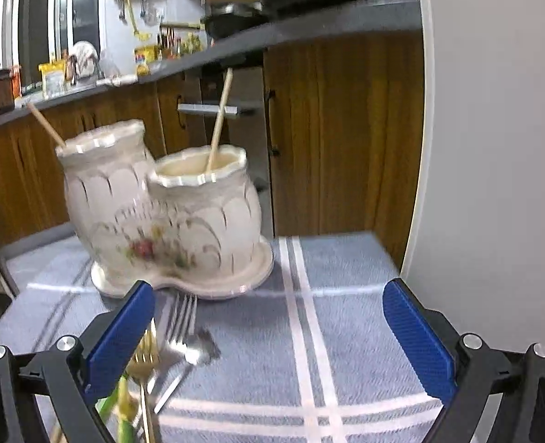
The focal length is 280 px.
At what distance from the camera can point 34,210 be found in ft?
3.779

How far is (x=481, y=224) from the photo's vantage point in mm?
198

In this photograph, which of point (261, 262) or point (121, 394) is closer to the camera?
point (121, 394)

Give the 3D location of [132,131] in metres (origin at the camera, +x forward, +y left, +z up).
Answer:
(0.190, 0.108, 0.068)

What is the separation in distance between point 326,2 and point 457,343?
1.557 ft

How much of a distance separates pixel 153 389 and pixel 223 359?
58 mm

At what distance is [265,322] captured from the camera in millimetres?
222

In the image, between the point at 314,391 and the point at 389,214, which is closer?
the point at 314,391

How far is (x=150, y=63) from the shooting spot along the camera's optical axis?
145.4cm

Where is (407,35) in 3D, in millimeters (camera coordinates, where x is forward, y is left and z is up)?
(282, -181, 242)

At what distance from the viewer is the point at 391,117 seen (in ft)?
1.185

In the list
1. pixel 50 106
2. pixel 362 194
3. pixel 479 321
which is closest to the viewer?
pixel 479 321

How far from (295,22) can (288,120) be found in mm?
207

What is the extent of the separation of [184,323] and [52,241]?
159.9cm

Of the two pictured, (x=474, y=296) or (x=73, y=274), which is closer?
(x=474, y=296)

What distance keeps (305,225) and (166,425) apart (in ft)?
1.746

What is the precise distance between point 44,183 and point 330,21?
154.2 cm

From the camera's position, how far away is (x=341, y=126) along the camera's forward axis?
44.8cm

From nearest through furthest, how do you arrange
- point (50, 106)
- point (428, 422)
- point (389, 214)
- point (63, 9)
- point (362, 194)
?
point (428, 422) < point (389, 214) < point (362, 194) < point (50, 106) < point (63, 9)

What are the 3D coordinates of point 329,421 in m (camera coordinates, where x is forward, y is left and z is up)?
(0.141, -0.036, -0.124)

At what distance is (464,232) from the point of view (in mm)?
217

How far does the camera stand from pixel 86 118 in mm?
1170

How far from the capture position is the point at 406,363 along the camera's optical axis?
0.556 feet
